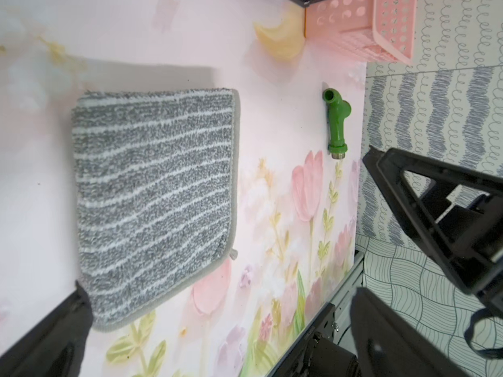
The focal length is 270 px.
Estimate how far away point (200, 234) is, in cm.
21.1
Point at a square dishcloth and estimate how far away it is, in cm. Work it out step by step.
Location: (154, 143)
Endpoints: (154, 92), (161, 302)
Size in the image = √((161 - 154)² + (302 - 92)²) = 210 px
Real size ≈ 13.0 cm
Distance = focal length × real size / size in the image = 270 × 13.0 / 210 = 16.7 cm
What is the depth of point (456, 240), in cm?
17.9
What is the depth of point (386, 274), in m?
0.622
